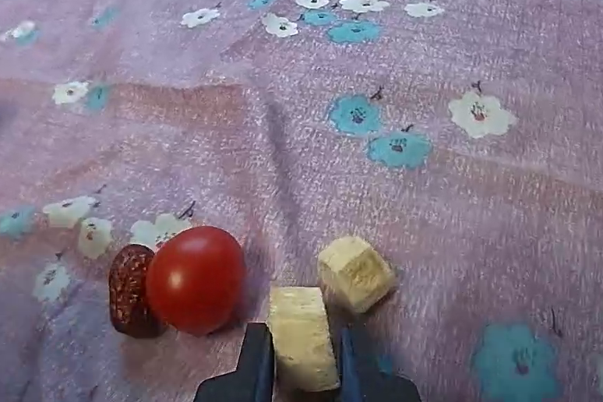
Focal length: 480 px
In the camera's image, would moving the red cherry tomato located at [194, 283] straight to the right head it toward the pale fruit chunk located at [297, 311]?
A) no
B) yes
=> B
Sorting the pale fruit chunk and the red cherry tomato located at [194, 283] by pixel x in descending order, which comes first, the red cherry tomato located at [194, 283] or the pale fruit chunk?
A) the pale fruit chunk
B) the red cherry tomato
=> A
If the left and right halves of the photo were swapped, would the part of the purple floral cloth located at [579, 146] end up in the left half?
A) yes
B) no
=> A
